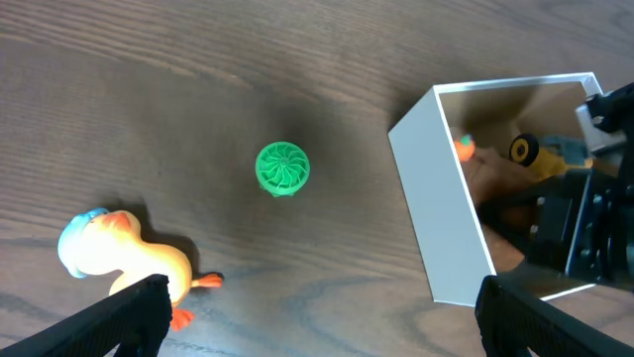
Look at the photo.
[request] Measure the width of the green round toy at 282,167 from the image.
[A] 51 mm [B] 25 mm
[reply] A
